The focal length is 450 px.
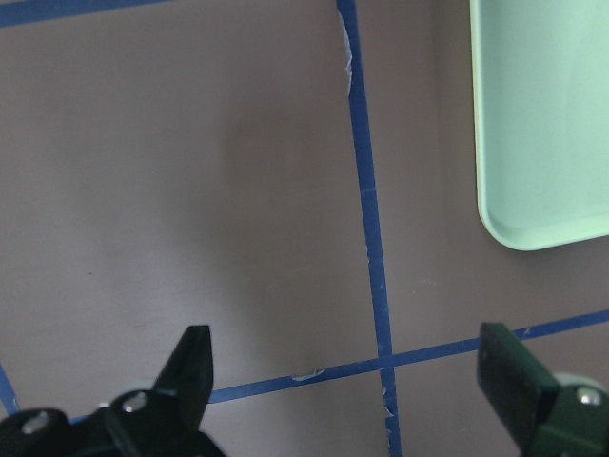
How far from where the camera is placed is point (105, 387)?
0.282m

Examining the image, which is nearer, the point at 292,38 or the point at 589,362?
the point at 292,38

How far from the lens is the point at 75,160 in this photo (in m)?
0.237

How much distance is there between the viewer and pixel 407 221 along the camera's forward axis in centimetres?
27.0

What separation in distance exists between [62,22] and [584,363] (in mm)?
390

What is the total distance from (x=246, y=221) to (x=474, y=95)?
0.147 m

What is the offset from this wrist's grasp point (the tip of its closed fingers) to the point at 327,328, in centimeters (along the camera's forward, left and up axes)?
(12.8, 0.1, -2.7)

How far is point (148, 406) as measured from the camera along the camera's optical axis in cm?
9.8

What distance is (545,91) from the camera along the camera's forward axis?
0.254 meters

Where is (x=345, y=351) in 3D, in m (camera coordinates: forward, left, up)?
(0.294, -0.022, -0.082)

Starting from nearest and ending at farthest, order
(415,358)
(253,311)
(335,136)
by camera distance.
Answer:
1. (335,136)
2. (253,311)
3. (415,358)

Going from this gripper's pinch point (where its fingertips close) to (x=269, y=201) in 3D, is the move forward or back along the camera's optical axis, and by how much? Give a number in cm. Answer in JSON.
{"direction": "forward", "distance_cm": 9.7}

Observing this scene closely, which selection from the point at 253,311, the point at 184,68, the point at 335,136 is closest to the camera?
the point at 184,68

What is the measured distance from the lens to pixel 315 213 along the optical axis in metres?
0.262

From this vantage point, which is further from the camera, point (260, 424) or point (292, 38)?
point (260, 424)

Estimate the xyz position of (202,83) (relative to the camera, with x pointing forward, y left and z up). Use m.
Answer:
(0.232, 0.057, 0.075)

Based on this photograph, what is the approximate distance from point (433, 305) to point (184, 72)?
0.671ft

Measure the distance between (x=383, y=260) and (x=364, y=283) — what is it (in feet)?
0.062

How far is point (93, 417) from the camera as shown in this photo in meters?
0.103

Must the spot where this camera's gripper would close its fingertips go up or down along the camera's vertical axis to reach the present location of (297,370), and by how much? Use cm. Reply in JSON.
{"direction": "down", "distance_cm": 5.6}

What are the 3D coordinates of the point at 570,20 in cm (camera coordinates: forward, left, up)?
(24.3, -14.2, 11.3)

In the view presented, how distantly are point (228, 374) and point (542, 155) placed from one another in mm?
238

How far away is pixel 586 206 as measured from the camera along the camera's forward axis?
279 millimetres

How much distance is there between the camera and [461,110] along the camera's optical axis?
25.3cm

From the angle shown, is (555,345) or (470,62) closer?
(470,62)

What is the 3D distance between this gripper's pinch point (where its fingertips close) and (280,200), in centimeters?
11.6

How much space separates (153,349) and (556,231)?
0.261 metres
